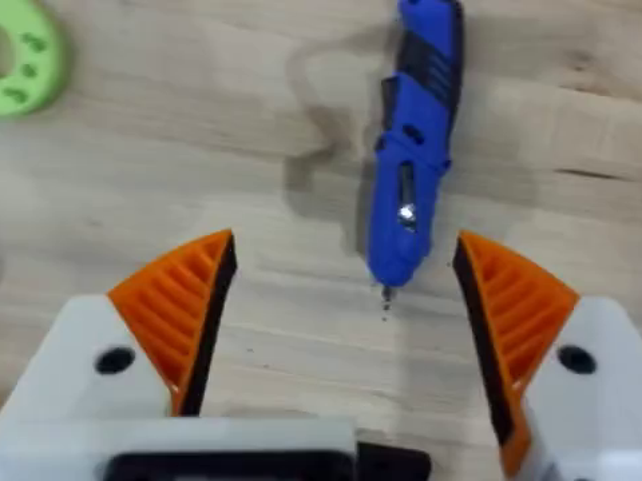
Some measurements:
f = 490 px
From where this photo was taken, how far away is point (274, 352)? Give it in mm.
451 mm
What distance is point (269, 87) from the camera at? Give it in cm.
39.3 cm
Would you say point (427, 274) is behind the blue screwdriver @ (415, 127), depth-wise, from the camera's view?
yep
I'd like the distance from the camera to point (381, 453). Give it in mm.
466 mm
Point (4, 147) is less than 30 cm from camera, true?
nope
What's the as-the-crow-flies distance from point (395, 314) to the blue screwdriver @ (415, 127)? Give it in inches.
6.7 in
